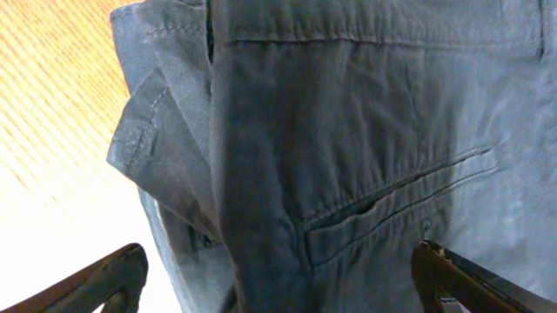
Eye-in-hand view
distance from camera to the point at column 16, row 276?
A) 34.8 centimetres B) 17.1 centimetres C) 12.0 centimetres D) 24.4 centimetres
B
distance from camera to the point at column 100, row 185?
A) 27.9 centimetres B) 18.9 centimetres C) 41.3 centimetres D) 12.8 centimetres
B
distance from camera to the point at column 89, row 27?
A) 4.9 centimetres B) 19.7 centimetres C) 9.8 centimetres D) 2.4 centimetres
B
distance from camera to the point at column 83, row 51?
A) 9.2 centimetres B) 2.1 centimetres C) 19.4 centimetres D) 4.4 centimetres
C
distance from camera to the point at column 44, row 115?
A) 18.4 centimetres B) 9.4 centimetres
A
